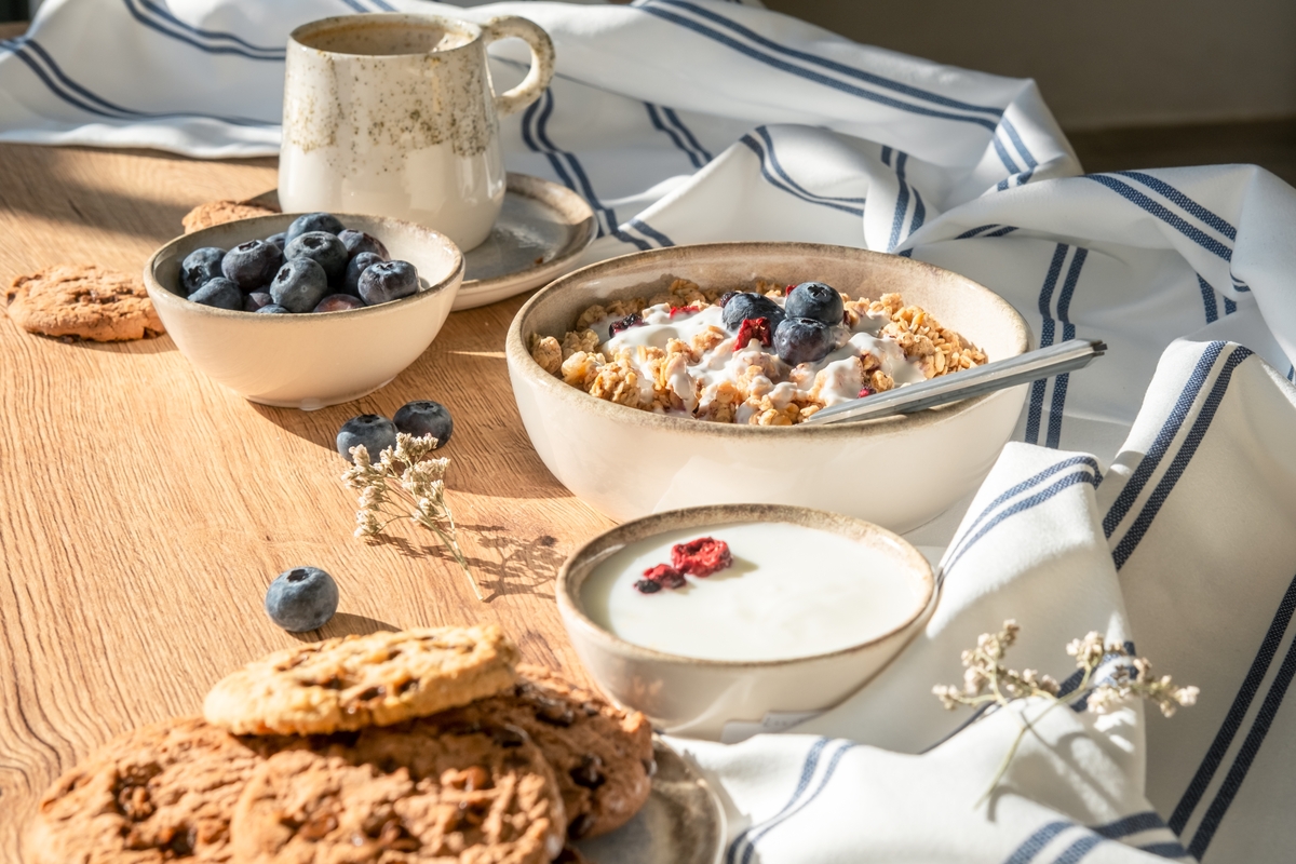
- Need to know how long the oatmeal cookie at [363, 682] is before moving on. (in cm)
- 7.5 cm.
- Please compute the straight-line distance between the bowl of blueberries at [305, 304] and the small bowl of yogurt at [740, 612]. (in cm)
- 21.7 cm.
- How long is the small bowl of yogurt at [740, 612], measured along its longest visible side? (in cm)
- 9.6 cm.
